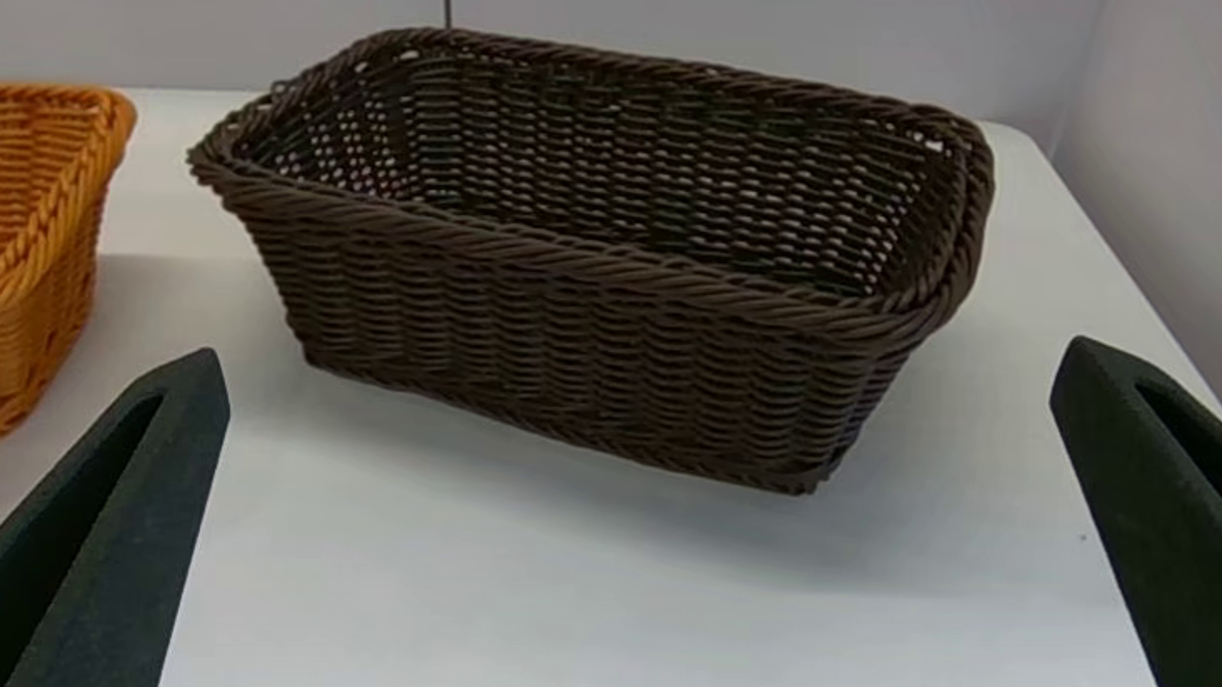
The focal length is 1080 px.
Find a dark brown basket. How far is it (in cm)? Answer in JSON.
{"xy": [704, 314], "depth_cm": 33.3}
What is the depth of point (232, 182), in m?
0.385
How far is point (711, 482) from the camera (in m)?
0.395
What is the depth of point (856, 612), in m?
0.346
